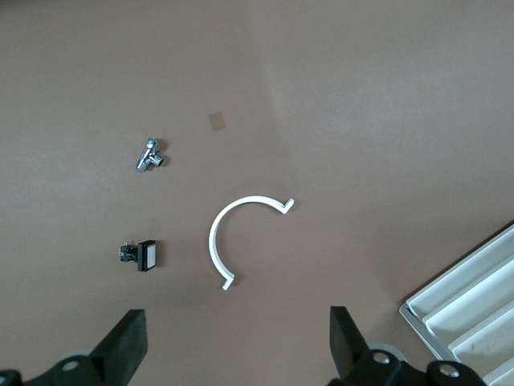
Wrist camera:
**What's the along-axis gap between the gripper tips and the white curved strip? Answer in a sentence.**
The white curved strip is 37.3 centimetres ahead.

**Follow the gripper's pointing line: does it get within 3 centimetres of the white curved strip? Answer yes or no.**
No

